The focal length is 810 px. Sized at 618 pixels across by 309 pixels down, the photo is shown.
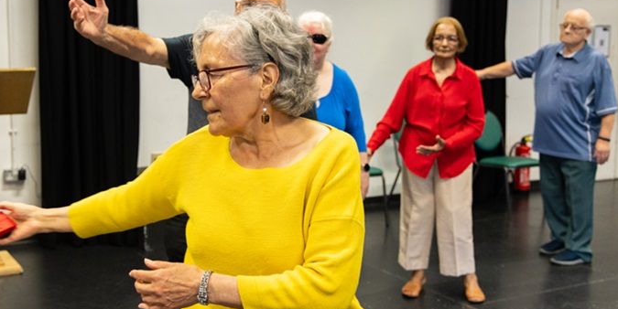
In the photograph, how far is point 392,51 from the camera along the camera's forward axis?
7216mm

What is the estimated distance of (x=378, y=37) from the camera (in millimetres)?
7104

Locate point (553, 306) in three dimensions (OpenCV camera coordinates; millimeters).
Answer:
(1298, 809, 4348)

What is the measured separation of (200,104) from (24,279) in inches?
109

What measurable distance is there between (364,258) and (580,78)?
5.87ft

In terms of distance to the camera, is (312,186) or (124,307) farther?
(124,307)

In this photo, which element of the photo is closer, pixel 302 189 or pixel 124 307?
pixel 302 189

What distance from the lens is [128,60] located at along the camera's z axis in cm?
564

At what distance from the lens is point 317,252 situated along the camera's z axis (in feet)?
5.18

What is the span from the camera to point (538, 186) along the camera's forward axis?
8.18 meters

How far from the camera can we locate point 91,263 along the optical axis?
517cm

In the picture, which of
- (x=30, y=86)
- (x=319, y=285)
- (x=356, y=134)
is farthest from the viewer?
(x=30, y=86)

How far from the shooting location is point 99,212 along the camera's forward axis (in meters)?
1.84

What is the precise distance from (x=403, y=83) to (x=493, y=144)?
317 centimetres

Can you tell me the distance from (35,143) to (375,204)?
3.02 m

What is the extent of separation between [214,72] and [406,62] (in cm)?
583

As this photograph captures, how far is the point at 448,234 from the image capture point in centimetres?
434

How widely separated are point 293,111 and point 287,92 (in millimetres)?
58

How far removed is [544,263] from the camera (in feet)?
17.3

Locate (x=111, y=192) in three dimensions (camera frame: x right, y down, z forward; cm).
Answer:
(-45, 9, 185)

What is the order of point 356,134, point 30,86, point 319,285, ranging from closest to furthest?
point 319,285 < point 356,134 < point 30,86

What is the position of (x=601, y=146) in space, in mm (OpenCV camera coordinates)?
(1803, -48, 5046)
